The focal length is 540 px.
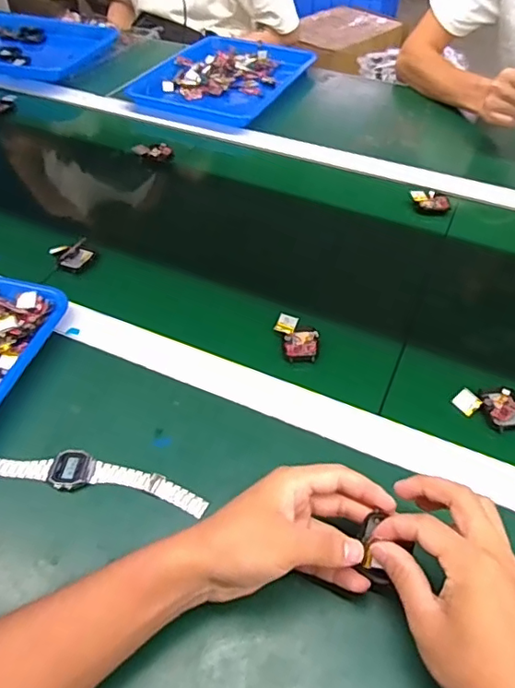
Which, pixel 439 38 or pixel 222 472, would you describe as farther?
pixel 439 38

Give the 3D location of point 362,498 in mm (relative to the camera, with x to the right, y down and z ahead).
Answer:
(75, 108, 393)

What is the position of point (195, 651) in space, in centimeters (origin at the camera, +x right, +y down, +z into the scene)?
(-4.1, 20.7, 39.1)

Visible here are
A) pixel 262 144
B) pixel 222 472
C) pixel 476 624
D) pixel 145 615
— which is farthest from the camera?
pixel 262 144

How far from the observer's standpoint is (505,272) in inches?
41.17

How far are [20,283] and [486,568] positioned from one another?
50.9cm

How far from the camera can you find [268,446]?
0.49m

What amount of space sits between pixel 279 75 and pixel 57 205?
100.5cm

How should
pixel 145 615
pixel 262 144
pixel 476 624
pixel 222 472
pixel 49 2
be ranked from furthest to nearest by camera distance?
pixel 49 2, pixel 262 144, pixel 222 472, pixel 145 615, pixel 476 624

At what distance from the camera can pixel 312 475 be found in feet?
1.30

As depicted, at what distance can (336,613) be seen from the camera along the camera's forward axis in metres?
0.40

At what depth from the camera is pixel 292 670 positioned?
1.261 feet

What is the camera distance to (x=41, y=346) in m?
0.54

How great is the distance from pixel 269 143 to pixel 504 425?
0.56 m

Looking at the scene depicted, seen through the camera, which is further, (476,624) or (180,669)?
(180,669)

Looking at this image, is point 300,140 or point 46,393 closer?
point 46,393

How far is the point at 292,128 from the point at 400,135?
0.565 ft

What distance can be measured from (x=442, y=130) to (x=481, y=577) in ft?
2.41

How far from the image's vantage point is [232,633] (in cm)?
39.8

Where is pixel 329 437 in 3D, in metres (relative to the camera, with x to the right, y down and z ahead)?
(0.066, 0.082, 0.496)

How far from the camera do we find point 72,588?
366 millimetres

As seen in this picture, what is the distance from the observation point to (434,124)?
847mm

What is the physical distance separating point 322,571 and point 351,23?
236.3cm
